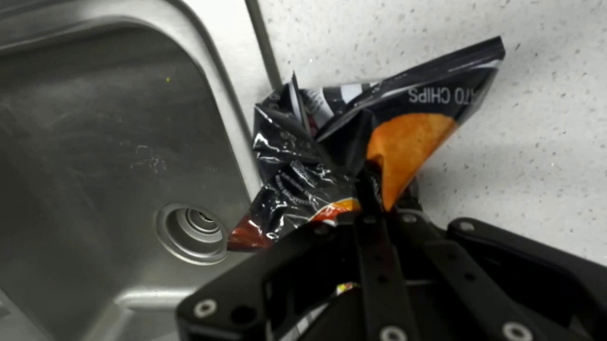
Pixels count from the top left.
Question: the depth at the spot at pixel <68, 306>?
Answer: About 19.1 inches.

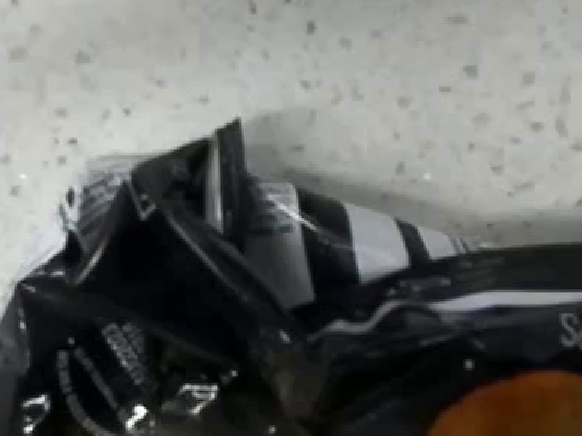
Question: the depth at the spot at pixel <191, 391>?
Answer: About 7.8 inches.

